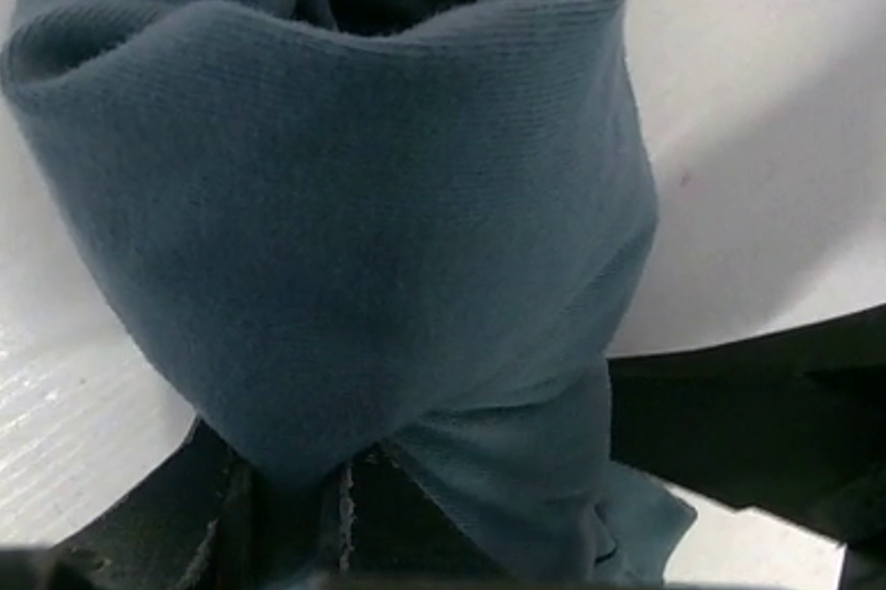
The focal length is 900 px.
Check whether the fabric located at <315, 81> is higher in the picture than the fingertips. Yes
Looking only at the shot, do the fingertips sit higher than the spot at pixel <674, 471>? Yes
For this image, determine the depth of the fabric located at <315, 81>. About 9.7cm
